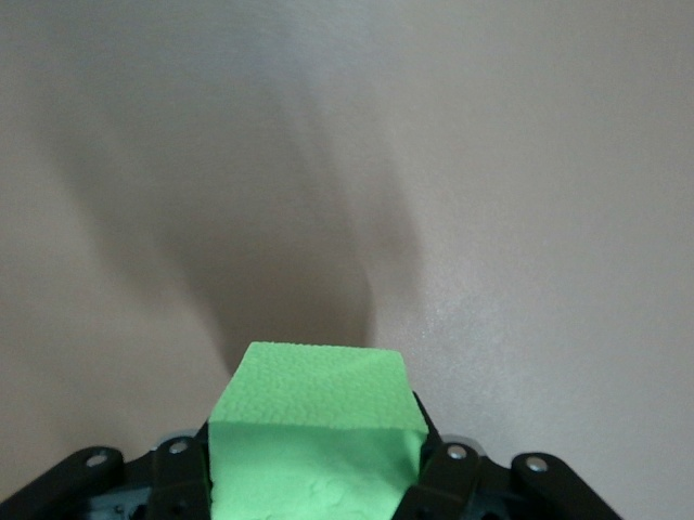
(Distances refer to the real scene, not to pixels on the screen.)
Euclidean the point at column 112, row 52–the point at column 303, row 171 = 0.094m.
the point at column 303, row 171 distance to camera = 0.186m.
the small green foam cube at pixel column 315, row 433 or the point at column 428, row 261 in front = The small green foam cube at pixel column 315, row 433.
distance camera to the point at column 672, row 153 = 0.182m.
